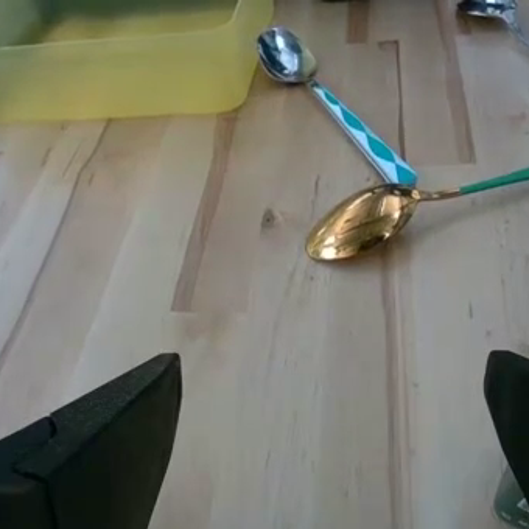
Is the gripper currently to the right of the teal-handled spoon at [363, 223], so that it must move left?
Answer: no
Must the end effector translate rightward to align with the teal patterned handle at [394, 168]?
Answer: yes
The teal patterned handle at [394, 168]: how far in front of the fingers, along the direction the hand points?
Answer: Close to 21.3 cm.
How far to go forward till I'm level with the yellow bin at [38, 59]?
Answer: 29.7 cm ahead.
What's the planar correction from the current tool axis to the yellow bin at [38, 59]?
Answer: Move the gripper 19.2 cm left and 8.5 cm up.
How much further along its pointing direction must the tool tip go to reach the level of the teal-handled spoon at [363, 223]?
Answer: 17.9 cm forward.
